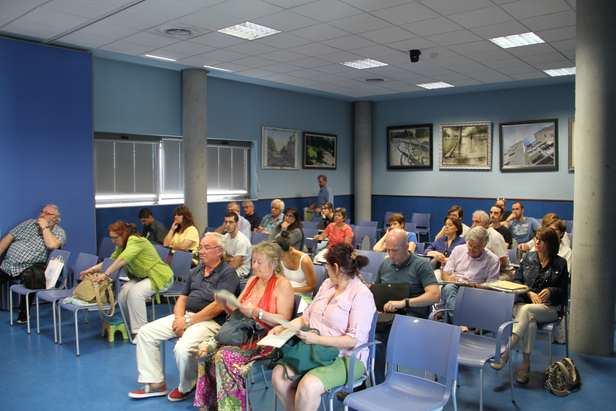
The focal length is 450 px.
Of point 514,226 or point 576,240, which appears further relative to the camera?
point 514,226

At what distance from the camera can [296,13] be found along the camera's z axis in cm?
512

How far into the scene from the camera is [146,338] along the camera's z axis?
3.54 meters

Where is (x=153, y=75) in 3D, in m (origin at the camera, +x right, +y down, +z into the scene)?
(-2.77, -2.32, 8.06)

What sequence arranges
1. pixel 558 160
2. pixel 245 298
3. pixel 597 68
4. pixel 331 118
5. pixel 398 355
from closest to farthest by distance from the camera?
pixel 398 355, pixel 245 298, pixel 597 68, pixel 558 160, pixel 331 118

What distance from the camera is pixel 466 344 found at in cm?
339

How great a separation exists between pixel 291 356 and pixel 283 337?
5.1 inches

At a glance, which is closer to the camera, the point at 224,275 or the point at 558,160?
the point at 224,275

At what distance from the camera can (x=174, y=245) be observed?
20.9 feet

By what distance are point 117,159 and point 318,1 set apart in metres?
4.78

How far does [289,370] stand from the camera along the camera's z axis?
9.02 feet

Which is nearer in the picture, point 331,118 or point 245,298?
point 245,298

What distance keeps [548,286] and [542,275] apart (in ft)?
0.33

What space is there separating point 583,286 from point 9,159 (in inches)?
273

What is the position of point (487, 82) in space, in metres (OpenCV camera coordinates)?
(3.65, -2.49, 9.18)

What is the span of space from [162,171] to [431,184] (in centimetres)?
654

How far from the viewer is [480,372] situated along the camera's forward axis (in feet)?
9.84

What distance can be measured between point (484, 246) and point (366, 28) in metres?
3.06

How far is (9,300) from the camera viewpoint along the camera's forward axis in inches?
227

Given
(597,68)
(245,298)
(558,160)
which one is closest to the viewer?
(245,298)

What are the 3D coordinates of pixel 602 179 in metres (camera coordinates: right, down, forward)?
(2.81, -0.25, 4.30)

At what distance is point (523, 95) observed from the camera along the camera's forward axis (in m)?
10.0

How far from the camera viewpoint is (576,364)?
4.18 meters
